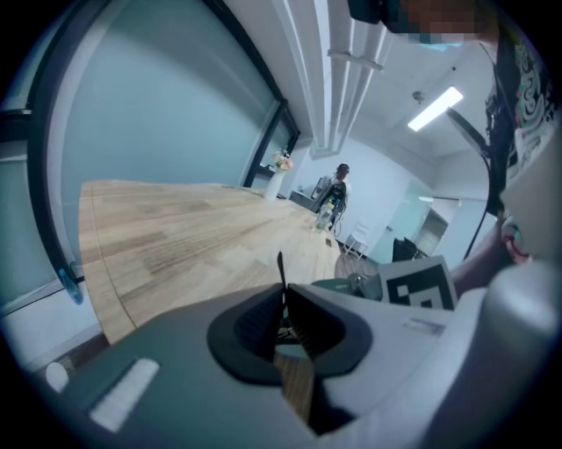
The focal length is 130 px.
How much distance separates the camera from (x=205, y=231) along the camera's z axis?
29.8cm

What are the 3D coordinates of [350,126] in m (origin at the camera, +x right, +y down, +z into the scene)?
(1.055, -1.488, 1.658)

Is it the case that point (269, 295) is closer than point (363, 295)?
Yes

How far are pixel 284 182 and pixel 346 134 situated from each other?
57.79 inches

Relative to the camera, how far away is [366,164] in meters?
2.946

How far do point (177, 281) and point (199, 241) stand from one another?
114mm

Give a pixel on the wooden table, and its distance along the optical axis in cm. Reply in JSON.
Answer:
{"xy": [176, 236], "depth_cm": 23.2}

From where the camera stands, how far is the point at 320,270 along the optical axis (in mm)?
379

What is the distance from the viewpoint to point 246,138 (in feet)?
4.066

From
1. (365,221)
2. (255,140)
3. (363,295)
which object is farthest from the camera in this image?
(365,221)

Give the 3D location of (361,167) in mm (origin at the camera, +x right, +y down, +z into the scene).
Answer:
(2037, -1417, 3000)

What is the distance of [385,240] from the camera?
3.113 meters

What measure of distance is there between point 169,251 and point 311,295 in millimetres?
247

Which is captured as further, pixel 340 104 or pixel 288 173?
pixel 288 173

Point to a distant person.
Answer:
[338,189]

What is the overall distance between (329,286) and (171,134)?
1.076 metres

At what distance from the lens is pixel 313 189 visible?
342.4 centimetres

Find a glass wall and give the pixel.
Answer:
(158,104)

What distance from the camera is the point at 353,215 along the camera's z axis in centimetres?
326.2

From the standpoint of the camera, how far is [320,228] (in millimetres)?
741
